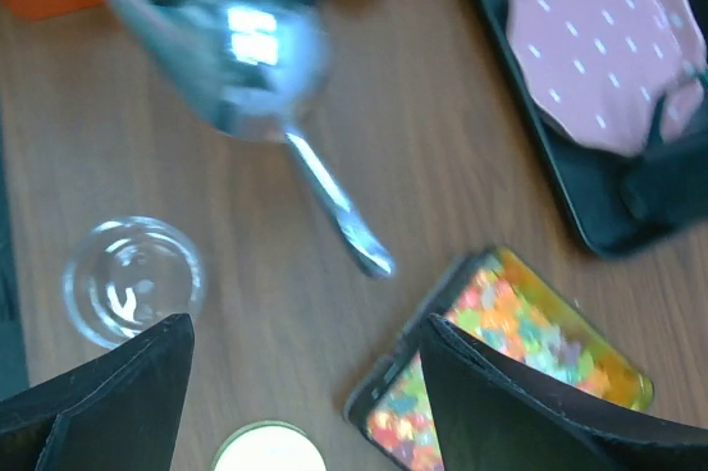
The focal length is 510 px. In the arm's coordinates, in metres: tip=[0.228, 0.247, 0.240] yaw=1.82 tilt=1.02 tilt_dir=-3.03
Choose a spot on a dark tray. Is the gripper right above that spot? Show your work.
Dark tray: pixel (398, 356)
Where the gripper would land: (237, 327)
Offset right in the image: about 0.112 m
Offset up in the image: about -0.019 m
Image right, in the arm's axes = (cos(yaw), sin(yaw)) = (cos(1.82), sin(1.82)) = (-0.247, 0.969)
Image up, in the arm's axes = (-sin(yaw), cos(yaw)) = (-0.969, -0.247)
Move = offset right * image right + offset up * image up = 0.112 * (-0.247, 0.969) + (-0.019) * (-0.969, -0.247) = (-0.009, 0.113) m
Target = tip + move = (0.228, 0.247) + (-0.009, 0.113) = (0.219, 0.360) m
Distance to move = sqrt((-0.009)^2 + 0.113^2) = 0.113 m
Lined up (within 0.02 m)? 0.113 >= 0.02, so no
